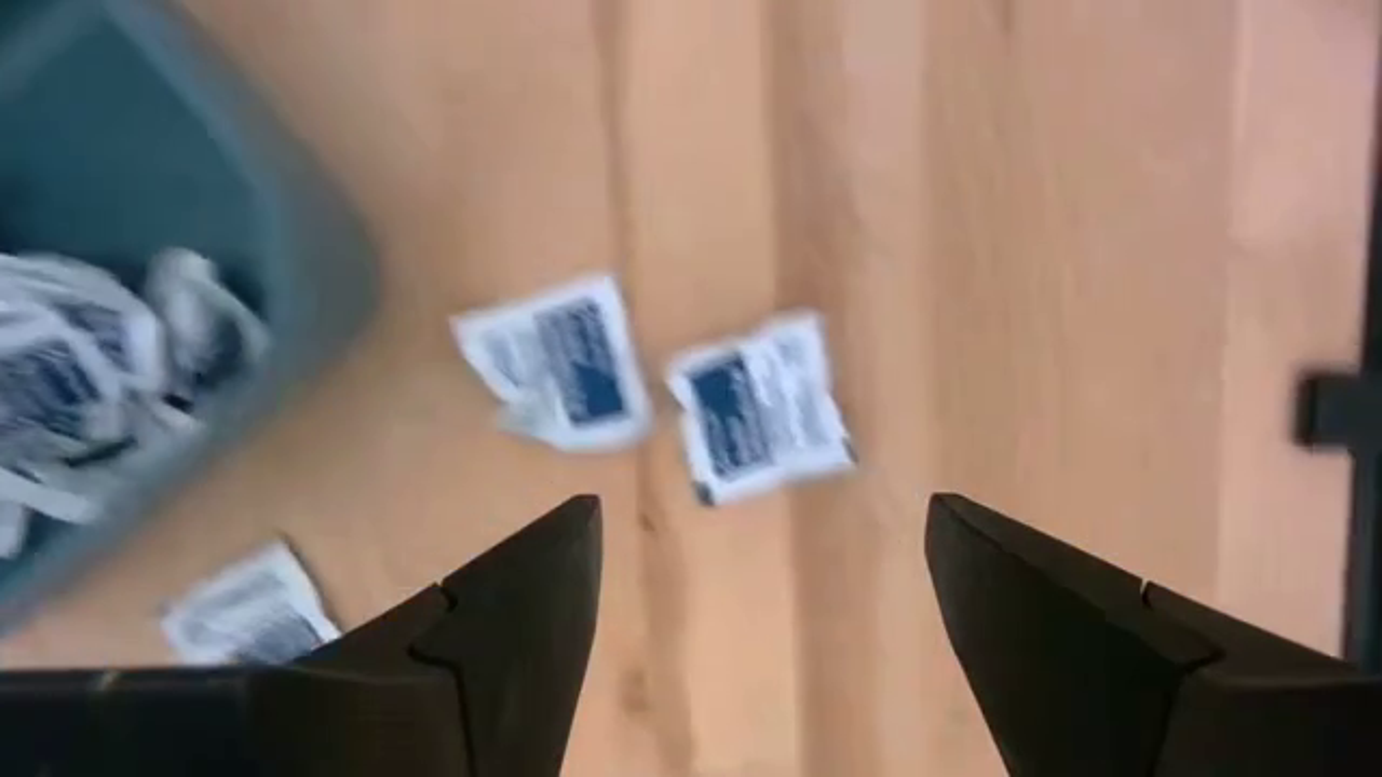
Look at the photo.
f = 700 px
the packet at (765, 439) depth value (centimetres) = 20.5
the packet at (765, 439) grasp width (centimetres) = 4.4
